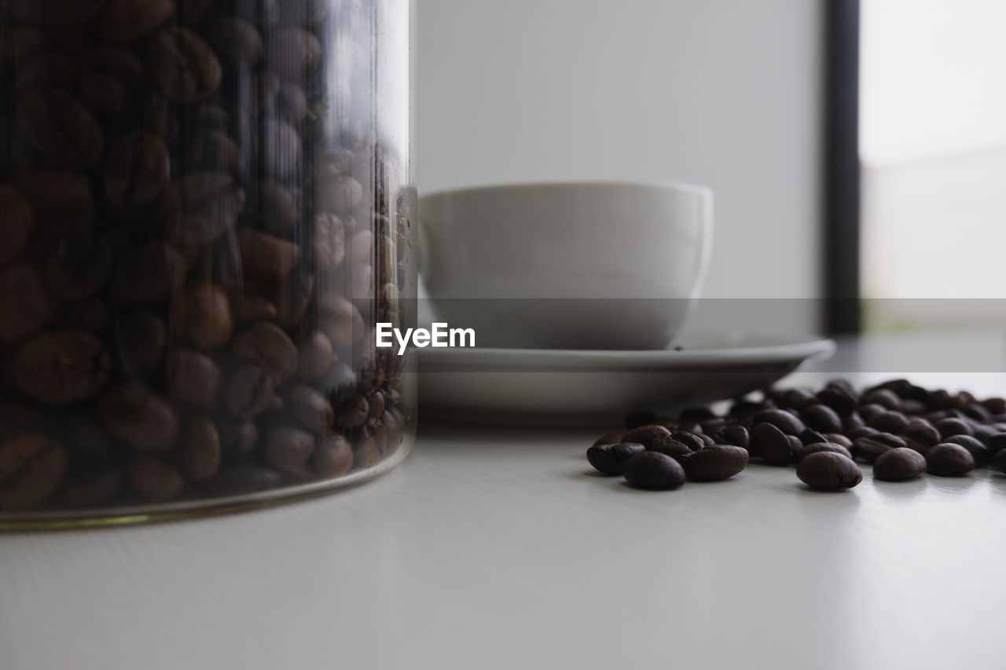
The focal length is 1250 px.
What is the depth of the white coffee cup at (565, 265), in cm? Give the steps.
Endpoints: (419, 261), (709, 261)
Actual size ≈ 7.8 cm
Size in pixels = 709 − 419 = 290 px
Depth = focal length × actual size ÷ size in pixels = 1250 × 7.8 ÷ 290 = 33.6 cm
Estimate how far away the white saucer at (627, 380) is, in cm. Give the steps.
Endpoints: (417, 375), (828, 356)
Actual size ≈ 9.4 cm
Size in pixels = √((828 − 417)² + (375 − 356)²) = 411 px
Depth = focal length × actual size ÷ size in pixels = 1250 × 9.4 ÷ 411 = 28.6 cm
